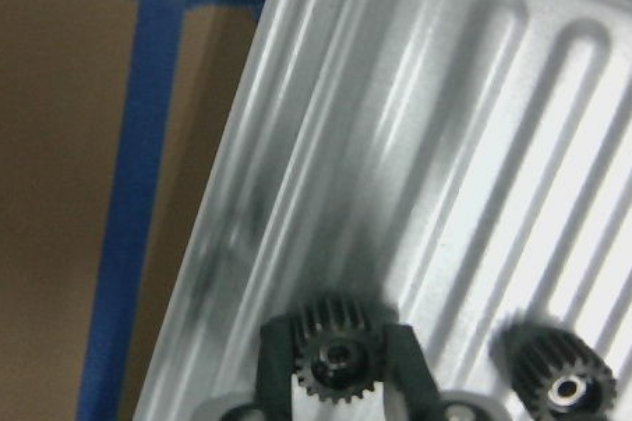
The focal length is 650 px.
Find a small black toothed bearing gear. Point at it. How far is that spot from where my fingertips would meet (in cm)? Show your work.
Where the fingertips would meet: at (336, 365), depth ~ 16.0 cm
Small black toothed bearing gear: at (336, 338), depth ~ 14.2 cm
Ahead = object depth - fingertip depth = 14.2 - 16.0 = -1.8 cm
Right of the fingertips ~ -0.1 cm
Down from the fingertips ~ -1.2 cm
Straight-line distance = sqrt(ahead**2 + right**2 + down**2) = sqrt((-1.8)**2 + (-0.1)**2 + (-1.2)**2) = 2.2 cm
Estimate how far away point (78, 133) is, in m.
0.146
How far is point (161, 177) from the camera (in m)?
0.149
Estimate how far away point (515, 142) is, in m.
0.150
